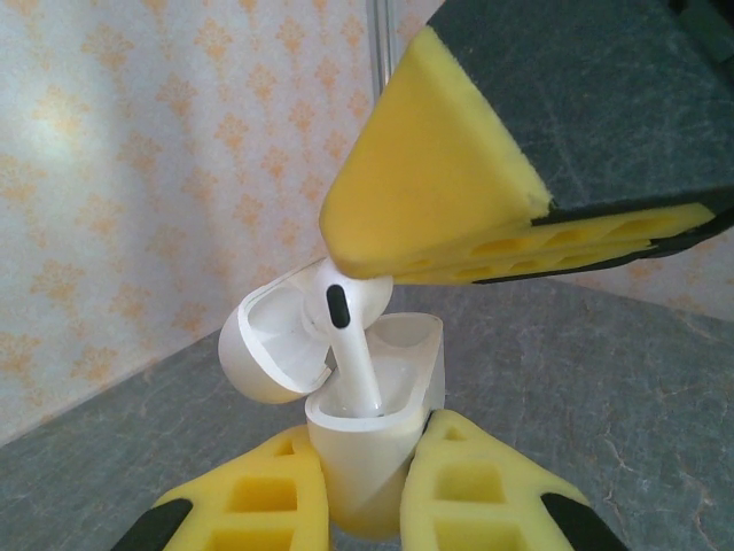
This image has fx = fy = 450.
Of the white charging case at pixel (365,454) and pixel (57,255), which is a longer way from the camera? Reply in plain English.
That's pixel (57,255).

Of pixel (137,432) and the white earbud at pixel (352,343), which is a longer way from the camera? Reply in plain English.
That's pixel (137,432).

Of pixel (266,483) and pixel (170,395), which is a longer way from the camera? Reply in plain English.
That's pixel (170,395).

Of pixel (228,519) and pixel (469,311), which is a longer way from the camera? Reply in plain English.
That's pixel (469,311).

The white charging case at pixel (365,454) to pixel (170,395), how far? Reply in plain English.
Straight line: 0.580 m.

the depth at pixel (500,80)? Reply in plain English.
0.064 m or so.

